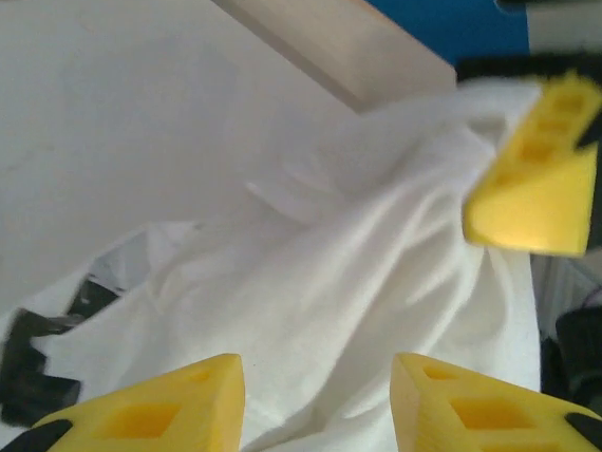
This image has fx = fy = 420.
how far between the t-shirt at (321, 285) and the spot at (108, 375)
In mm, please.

240mm.

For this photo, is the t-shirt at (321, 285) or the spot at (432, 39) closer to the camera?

The t-shirt at (321, 285).

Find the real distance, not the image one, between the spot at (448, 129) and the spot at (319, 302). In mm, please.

73mm.

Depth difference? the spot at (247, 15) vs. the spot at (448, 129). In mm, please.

601mm.

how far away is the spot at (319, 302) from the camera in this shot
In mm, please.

143mm.

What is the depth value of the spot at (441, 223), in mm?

126mm.

